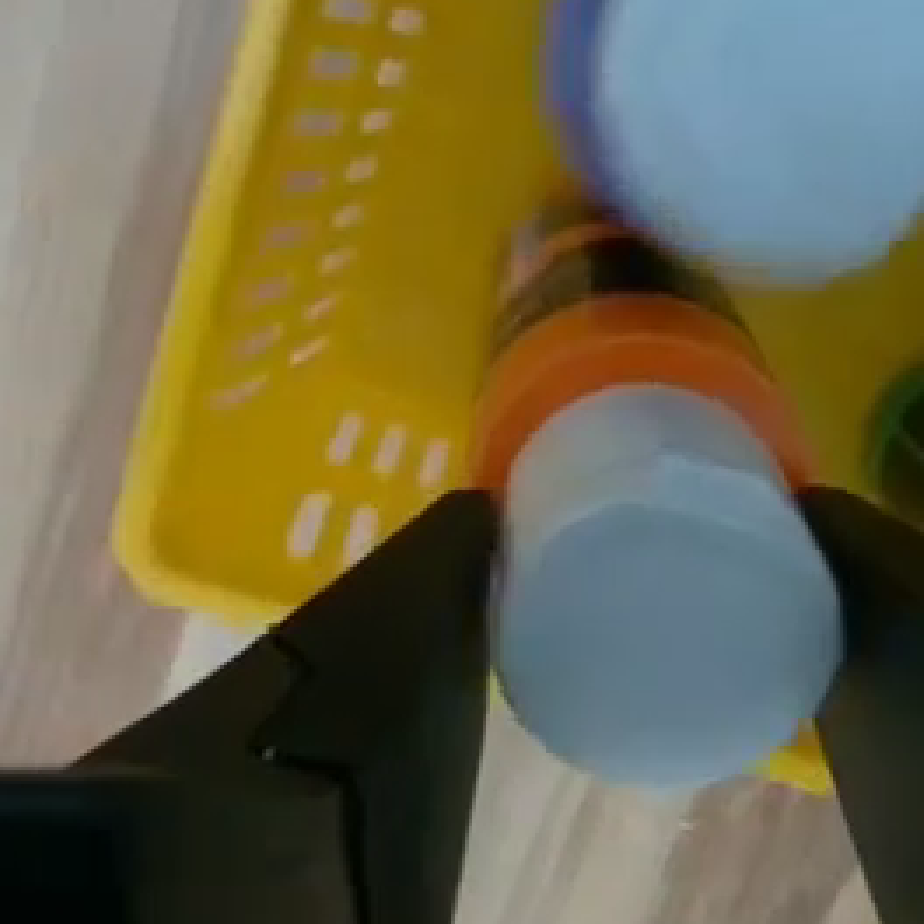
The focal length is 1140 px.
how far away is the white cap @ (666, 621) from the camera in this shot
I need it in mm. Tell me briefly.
85 mm from the camera.
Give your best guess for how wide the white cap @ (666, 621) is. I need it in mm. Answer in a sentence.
I'd put it at 25 mm.
